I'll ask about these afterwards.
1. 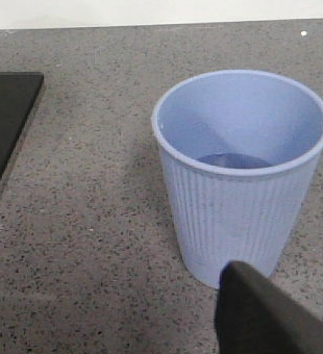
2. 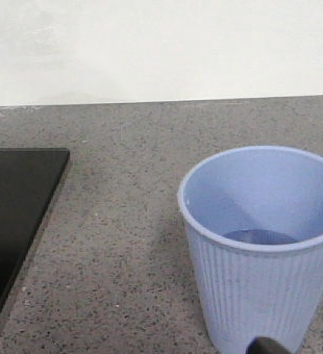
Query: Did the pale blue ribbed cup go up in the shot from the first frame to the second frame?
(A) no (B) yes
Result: A
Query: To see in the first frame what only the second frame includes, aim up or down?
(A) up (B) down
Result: A
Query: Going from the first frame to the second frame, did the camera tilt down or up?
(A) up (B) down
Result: A
